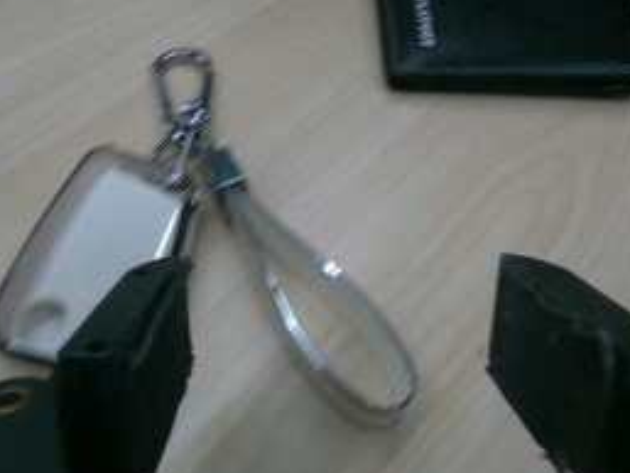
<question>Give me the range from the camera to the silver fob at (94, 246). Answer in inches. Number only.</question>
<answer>5.5</answer>
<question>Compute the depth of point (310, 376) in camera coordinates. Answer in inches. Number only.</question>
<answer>5.4</answer>
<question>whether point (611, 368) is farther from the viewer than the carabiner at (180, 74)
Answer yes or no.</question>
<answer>No</answer>
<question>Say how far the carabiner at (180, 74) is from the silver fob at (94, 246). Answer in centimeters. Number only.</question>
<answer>8.3</answer>
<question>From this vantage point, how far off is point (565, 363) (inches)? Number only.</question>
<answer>3.1</answer>
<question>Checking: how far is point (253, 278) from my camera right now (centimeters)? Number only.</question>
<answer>15.3</answer>
